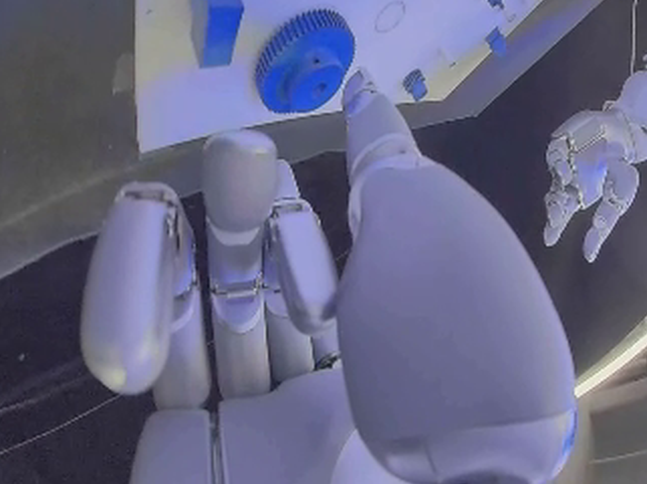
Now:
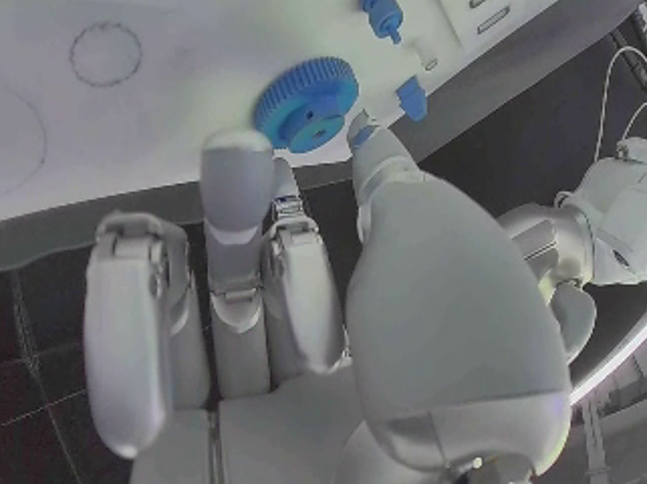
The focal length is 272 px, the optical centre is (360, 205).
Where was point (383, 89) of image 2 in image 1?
[479, 38]
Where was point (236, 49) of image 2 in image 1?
[430, 15]
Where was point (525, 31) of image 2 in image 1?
out of view
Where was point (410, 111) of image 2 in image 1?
[497, 50]
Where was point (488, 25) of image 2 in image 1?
out of view
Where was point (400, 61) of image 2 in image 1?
[491, 18]
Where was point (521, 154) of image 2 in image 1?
[575, 87]
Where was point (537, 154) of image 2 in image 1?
[589, 85]
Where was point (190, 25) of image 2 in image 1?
[422, 2]
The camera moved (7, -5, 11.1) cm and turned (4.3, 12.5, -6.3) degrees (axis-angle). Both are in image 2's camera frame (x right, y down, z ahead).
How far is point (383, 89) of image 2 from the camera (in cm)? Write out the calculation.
In image 1: (479, 38)
Lens distortion: too large to triangulate
Depth ~ 19.8 cm
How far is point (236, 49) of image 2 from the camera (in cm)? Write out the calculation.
In image 1: (430, 15)
Lens distortion: too large to triangulate
Depth ~ 9.2 cm
